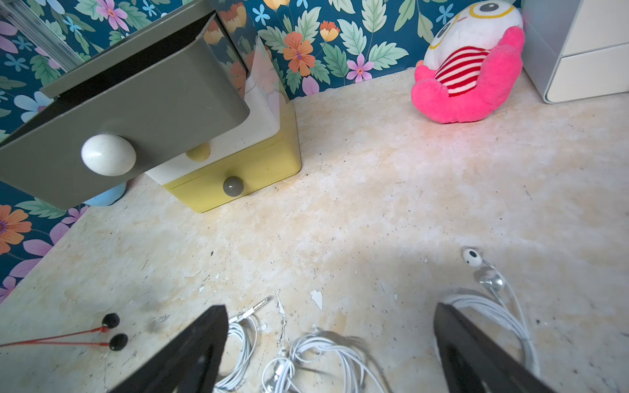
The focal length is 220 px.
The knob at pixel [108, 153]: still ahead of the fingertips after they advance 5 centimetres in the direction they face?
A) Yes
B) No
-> A
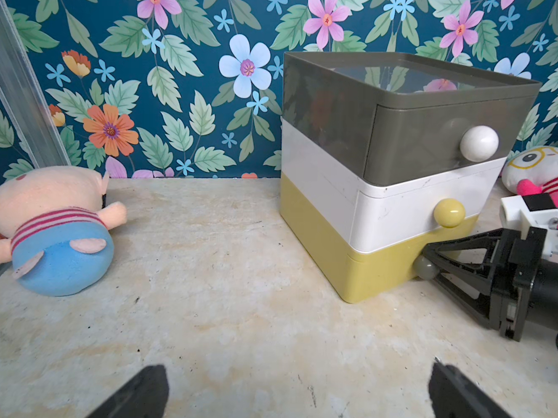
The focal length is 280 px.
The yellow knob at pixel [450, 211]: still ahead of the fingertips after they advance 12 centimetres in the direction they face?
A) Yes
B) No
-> A
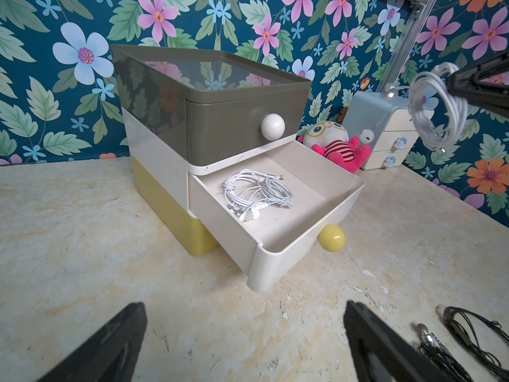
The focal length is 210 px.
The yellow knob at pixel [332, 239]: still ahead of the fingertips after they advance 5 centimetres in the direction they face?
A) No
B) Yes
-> B
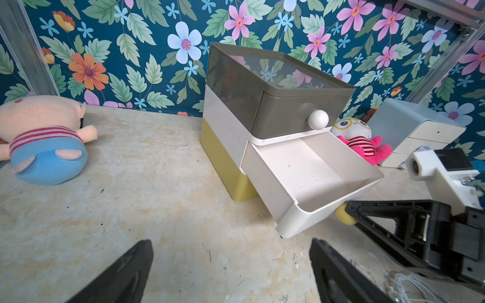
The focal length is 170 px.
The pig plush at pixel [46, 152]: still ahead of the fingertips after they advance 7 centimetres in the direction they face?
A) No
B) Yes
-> B
